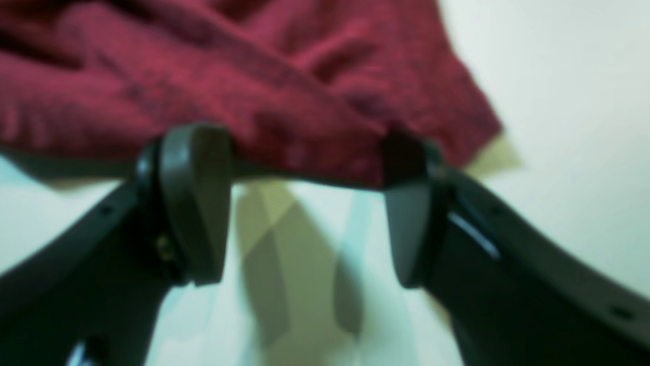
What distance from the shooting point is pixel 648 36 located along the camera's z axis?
14.1cm

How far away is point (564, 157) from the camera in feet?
0.432

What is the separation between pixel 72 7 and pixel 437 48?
0.442 feet

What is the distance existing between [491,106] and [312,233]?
7.4 cm

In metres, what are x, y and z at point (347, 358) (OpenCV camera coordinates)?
(0.007, 0.054, 0.117)

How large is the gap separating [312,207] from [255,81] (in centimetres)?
4.8

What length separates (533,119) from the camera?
0.134 m

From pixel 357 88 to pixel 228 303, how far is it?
0.271 ft

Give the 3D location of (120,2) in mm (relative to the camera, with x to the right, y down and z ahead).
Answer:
(-76, -67, 136)

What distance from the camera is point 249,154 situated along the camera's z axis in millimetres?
125

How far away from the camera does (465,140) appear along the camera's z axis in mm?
130

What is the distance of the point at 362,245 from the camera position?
12.3 centimetres

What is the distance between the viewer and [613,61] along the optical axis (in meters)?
0.139

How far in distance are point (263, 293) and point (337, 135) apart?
5.6 cm

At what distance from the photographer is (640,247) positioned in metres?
0.127

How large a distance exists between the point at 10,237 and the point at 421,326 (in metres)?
0.136

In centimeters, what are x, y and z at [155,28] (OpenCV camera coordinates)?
(-6.2, -5.6, 13.5)

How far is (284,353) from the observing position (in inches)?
4.56
